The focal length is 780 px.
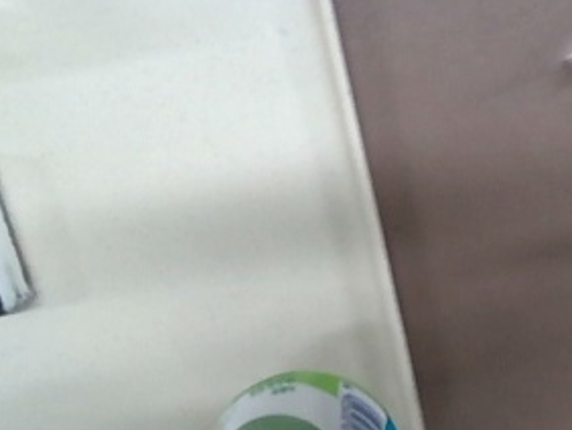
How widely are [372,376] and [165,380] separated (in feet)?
0.26

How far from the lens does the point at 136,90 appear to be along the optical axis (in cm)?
28.5

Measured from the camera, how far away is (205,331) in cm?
29.8

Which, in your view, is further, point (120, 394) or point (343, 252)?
point (120, 394)

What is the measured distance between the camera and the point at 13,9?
0.28m

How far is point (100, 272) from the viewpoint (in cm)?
29.9

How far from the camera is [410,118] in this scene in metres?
0.28

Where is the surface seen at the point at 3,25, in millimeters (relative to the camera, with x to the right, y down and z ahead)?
(-95, -63, 286)

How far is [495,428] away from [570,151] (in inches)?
4.31

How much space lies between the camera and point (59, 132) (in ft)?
0.95

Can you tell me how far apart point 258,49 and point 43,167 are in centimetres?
8.9

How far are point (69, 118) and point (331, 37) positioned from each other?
97mm

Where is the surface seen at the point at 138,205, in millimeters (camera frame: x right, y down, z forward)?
(-53, -2, 292)

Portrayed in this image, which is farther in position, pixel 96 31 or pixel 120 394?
pixel 120 394

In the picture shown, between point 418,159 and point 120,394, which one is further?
point 120,394

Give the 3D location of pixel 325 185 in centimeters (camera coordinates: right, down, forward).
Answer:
(1.5, -1.0, 28.3)

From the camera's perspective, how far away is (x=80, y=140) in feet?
0.95

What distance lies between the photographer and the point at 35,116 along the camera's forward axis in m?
0.29

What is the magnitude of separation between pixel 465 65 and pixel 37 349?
0.629ft

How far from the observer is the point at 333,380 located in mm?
202
